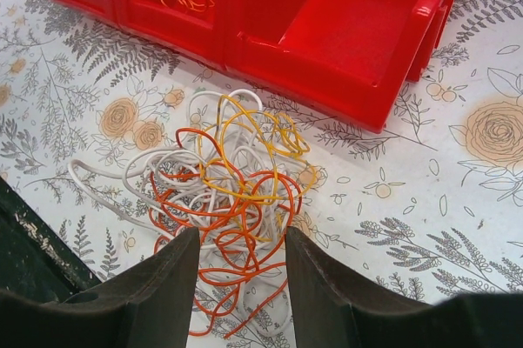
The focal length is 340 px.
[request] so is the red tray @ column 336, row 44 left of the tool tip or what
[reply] No
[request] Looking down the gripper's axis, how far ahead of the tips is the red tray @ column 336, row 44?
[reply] Around 16.7 cm
